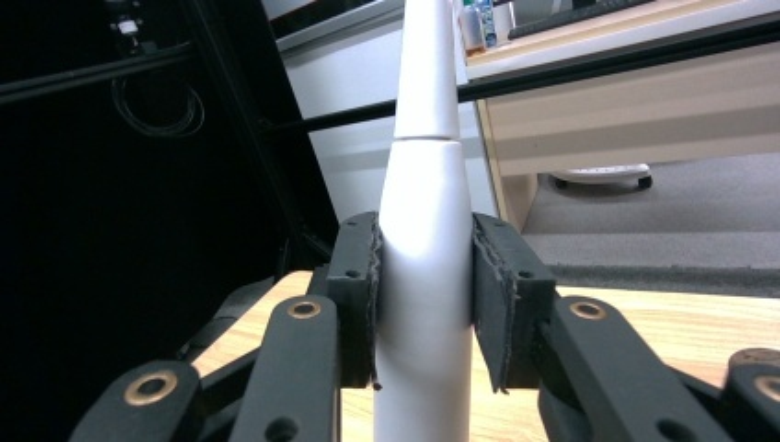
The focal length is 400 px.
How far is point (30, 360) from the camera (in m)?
0.990
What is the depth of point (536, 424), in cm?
29.7
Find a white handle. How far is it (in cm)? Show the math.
Location: (425, 277)
Endpoints: (379, 220), (471, 222)
Size in the image = sqrt((471 - 379)**2 + (222 - 220)**2) = 92 px
Real size ~ 2.2 cm
Distance from the camera = focal length * real size / size in the image = 400 * 2.2 / 92 = 9.6 cm
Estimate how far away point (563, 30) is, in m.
1.139
